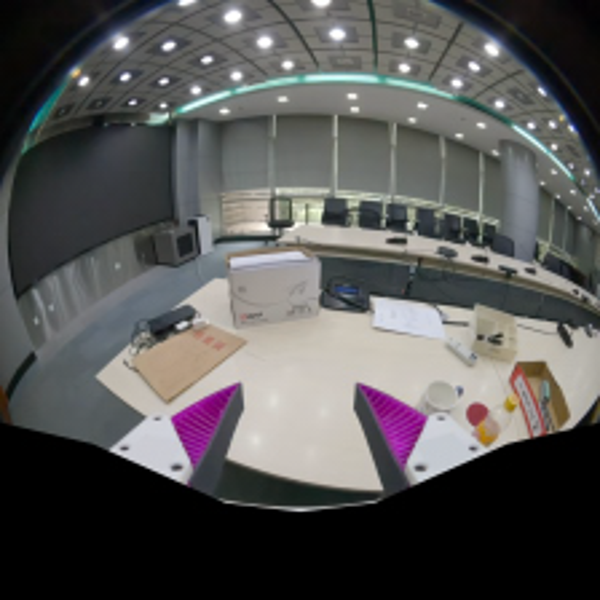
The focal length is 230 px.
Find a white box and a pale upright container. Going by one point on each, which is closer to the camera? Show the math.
White box: pixel (274, 285), depth ~ 79.0 cm
Pale upright container: pixel (491, 333), depth ~ 64.3 cm
Compare the depths: 64.3 < 79.0
Closer to the camera: pale upright container
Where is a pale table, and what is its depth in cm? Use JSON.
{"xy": [295, 376], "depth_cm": 62.0}
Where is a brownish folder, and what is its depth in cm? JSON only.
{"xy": [186, 357], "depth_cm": 65.7}
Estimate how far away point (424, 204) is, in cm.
467.2
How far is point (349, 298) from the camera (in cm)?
95.5
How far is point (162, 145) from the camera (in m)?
3.030
